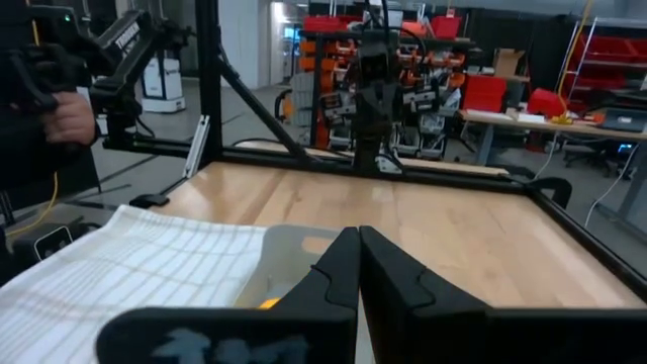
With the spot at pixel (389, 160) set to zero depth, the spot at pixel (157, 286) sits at -0.405 m.
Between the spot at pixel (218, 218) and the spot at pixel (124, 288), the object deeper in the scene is the spot at pixel (218, 218).
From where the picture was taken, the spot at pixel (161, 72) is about 3.691 m away.
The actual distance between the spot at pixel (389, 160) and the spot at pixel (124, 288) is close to 0.574 m.
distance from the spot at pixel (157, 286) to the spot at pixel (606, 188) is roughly 4.140 m
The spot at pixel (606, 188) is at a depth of 3.217 m.
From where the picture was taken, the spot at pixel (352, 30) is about 2.276 m away.
